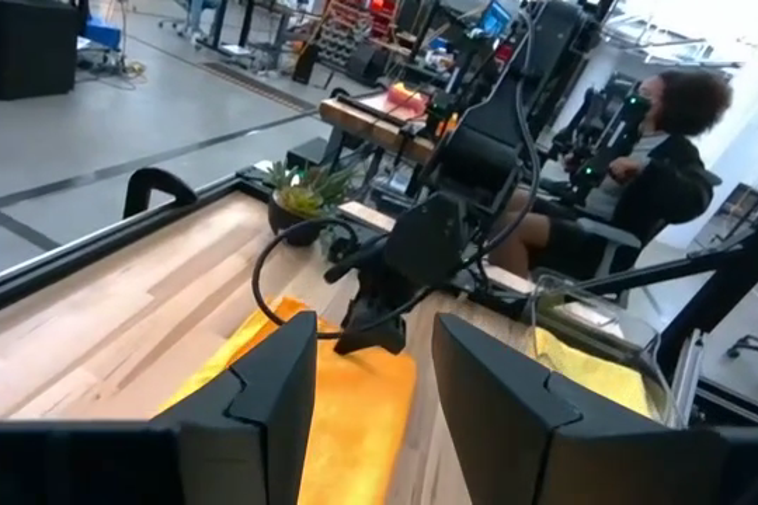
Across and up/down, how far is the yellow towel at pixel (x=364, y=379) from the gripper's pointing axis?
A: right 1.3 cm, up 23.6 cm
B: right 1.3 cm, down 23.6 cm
B: right 1.3 cm, down 23.6 cm
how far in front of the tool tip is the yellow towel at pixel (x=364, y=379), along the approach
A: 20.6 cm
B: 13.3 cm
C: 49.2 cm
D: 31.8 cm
D: 31.8 cm
